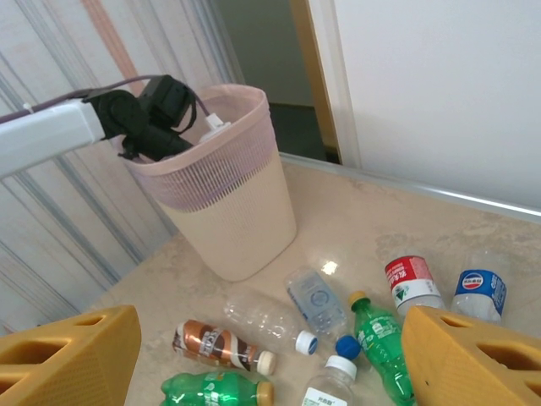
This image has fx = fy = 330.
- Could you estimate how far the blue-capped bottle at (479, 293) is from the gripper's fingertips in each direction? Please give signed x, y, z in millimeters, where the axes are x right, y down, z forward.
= (278, 88, 341)
